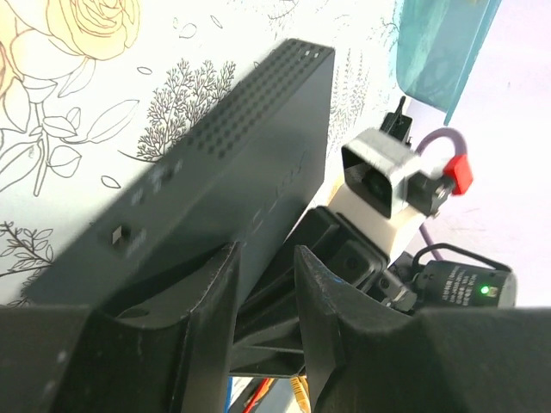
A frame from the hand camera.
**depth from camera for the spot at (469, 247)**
It's about 70.9 centimetres away.

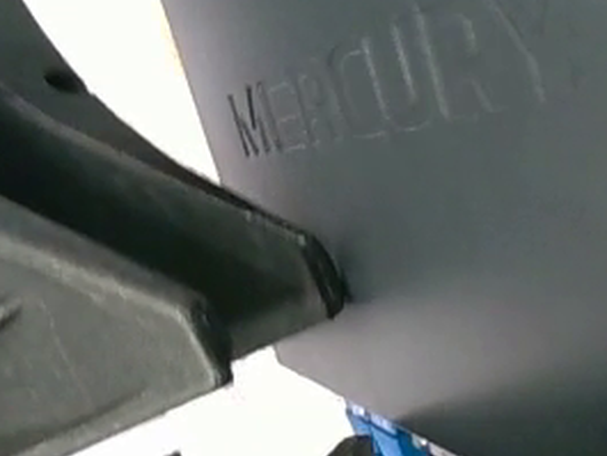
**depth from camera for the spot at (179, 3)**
It's about 16.7 centimetres away.

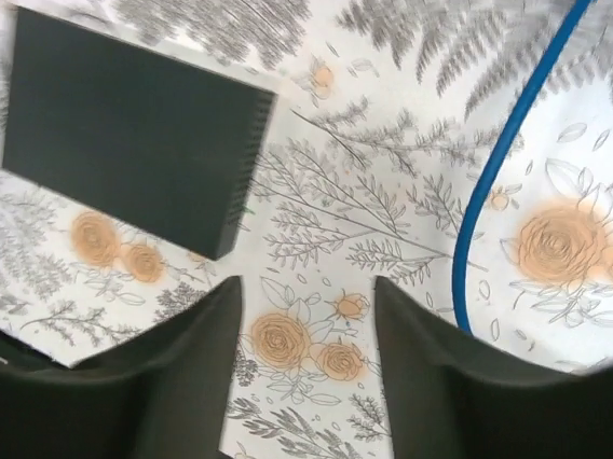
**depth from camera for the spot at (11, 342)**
It's about 34.4 centimetres away.

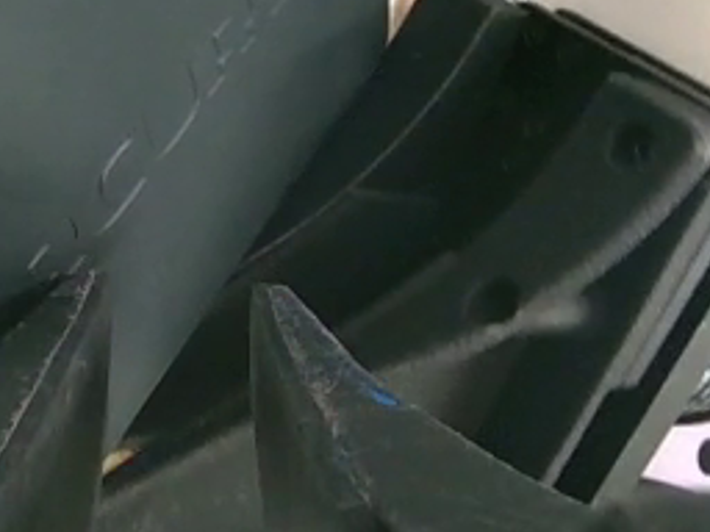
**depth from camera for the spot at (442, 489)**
It's about 7.9 centimetres away.

